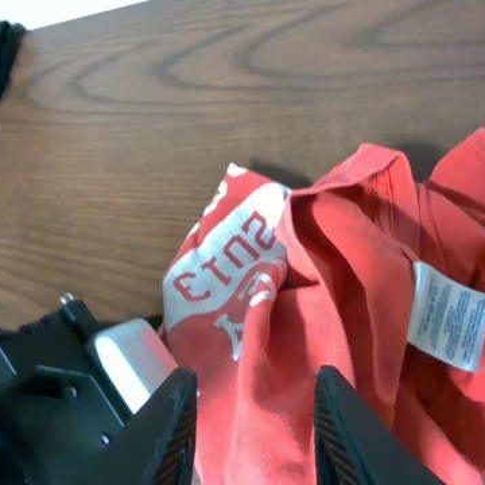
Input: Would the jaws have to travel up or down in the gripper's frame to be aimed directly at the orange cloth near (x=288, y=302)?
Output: For pointing at the orange cloth near (x=288, y=302), the required vertical shift in gripper coordinates is down.
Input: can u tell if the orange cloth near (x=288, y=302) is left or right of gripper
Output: To center on the orange cloth near (x=288, y=302), the arm must translate right.
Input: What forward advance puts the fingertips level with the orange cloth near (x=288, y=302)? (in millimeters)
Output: Along the gripper's pointing direction, the orange cloth near (x=288, y=302) lies ahead of the fingertips by 100 millimeters.
